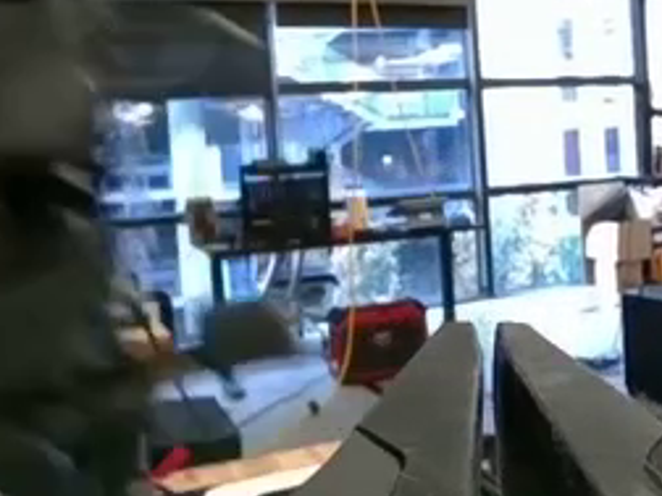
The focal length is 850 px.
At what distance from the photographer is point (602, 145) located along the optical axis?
17.431 ft

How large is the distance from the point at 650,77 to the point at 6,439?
18.127 feet

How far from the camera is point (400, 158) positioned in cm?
512.5

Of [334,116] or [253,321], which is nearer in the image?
[253,321]

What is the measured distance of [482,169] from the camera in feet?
17.053

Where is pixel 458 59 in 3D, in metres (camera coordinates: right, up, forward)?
(0.775, 1.142, 5.158)

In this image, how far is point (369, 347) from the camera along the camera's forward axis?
14.527 feet

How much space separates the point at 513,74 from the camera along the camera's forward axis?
5.204 metres

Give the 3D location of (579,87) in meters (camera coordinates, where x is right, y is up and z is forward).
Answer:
(1.557, 1.004, 5.277)

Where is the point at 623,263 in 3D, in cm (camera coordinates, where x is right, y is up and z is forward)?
(165.3, -8.9, 474.7)

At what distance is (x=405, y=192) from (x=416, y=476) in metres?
5.098

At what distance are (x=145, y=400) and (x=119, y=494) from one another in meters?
0.035

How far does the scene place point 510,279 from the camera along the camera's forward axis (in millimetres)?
5238

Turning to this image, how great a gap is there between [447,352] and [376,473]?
0.027 m

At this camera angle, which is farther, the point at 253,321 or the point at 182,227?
the point at 182,227

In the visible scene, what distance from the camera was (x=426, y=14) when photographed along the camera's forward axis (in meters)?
5.124

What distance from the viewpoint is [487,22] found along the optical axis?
517.4 centimetres

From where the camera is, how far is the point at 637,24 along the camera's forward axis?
5326 millimetres

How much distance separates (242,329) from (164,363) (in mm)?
32
